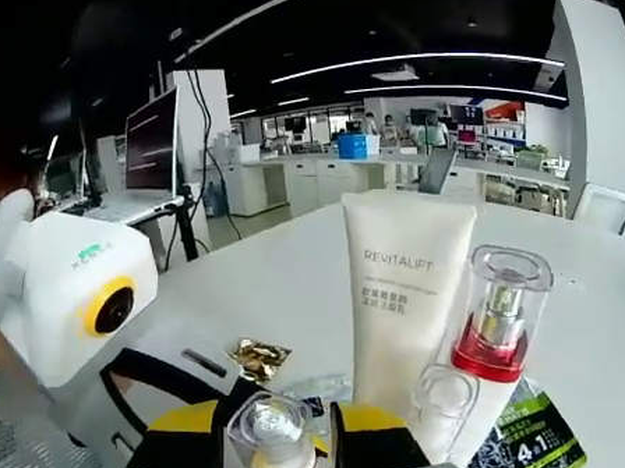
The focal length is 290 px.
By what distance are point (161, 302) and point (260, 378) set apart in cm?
24.8

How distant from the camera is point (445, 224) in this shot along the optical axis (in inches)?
4.36

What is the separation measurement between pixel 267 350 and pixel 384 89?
5.947 m

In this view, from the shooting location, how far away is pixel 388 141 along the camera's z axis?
16.661 feet

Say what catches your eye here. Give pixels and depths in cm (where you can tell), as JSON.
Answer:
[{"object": "small clear bottle", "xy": [440, 410]}, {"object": "green-black leaflet", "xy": [530, 449]}, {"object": "gold foil sachet", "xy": [253, 354], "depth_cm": 29.5}, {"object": "small clear-capped bottle", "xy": [272, 440]}, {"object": "white Revitalift tube", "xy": [402, 294], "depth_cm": 12.5}]

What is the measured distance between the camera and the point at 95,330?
0.081m

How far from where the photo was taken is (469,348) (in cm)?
11.0

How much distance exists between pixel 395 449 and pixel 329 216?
0.774m

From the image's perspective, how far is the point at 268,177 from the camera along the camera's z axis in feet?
12.239

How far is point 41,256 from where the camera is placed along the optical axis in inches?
2.62

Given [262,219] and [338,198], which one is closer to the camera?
[338,198]

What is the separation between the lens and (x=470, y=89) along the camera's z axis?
14.695 feet

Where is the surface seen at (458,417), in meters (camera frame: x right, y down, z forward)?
(0.060, 0.069, 0.089)

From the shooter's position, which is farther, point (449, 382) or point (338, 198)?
point (338, 198)

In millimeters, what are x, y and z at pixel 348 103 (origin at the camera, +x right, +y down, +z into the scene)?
(738, -2566, 5361)

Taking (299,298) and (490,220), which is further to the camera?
(490,220)

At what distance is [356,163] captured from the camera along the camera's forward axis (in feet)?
8.651

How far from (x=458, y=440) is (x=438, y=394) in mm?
55
